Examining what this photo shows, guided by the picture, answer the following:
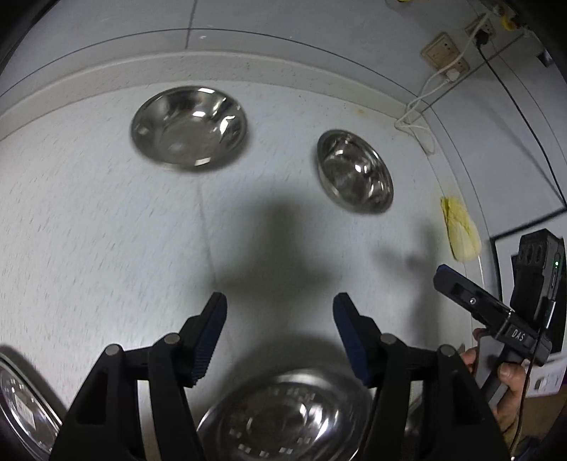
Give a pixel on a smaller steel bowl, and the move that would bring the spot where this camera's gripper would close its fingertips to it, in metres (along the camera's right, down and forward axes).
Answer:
(354,172), offset (0.100, -0.124, 0.144)

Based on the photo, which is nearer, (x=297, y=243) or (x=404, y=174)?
(x=297, y=243)

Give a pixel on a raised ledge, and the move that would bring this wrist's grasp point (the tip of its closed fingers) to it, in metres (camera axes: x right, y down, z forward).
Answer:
(248, 67), offset (-0.048, -0.287, 0.118)

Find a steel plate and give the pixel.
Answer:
[24,404]

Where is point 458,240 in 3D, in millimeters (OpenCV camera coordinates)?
(375, 5, 350)

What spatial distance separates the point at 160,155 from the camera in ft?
0.622

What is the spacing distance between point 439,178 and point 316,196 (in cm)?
40.6

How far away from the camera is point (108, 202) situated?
163mm

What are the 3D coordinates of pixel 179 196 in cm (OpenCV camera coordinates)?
(-9.9, -4.0, 19.3)

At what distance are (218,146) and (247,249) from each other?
0.113 metres

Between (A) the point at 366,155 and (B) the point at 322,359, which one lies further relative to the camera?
(A) the point at 366,155

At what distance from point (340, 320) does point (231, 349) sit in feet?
0.392

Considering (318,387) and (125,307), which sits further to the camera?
(318,387)

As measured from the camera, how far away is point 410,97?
0.368m

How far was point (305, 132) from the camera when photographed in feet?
0.920

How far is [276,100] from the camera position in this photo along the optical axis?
0.280 metres

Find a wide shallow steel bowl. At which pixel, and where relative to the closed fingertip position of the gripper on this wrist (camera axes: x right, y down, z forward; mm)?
[189,127], offset (-103, -159, 77)

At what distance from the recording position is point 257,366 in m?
0.174

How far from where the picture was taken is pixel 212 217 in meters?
0.200

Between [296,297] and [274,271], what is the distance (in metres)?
0.034

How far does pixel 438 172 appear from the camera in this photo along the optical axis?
426 mm
